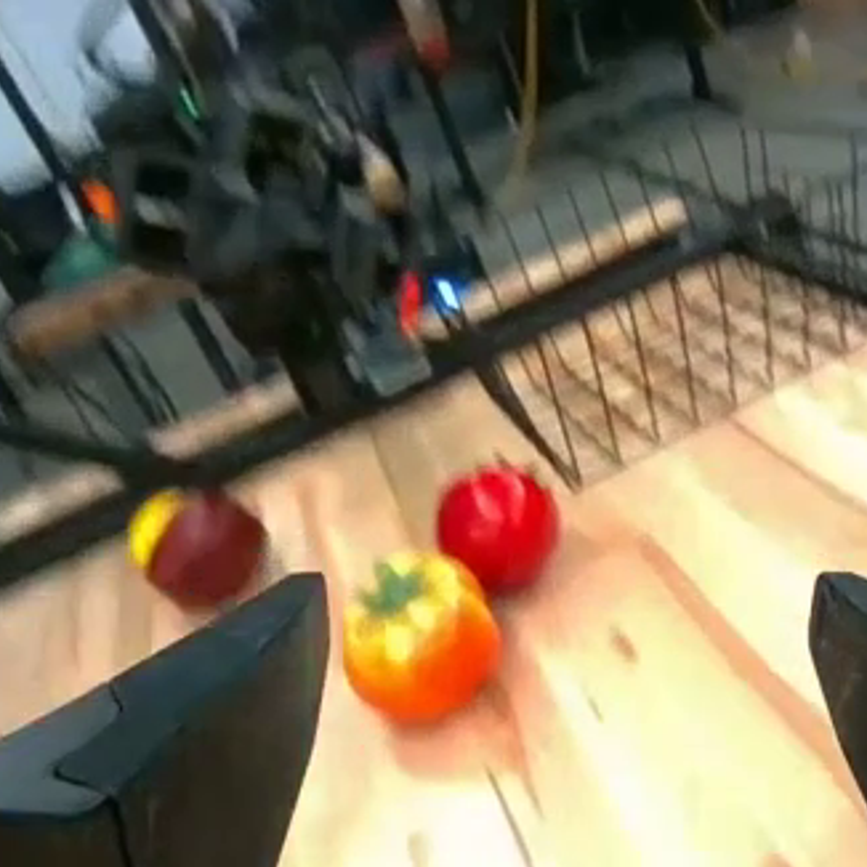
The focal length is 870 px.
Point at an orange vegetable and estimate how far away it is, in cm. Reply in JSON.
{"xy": [421, 642], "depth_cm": 38.6}
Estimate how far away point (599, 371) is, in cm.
65.5
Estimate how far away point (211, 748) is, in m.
0.07
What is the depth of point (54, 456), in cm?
65.8
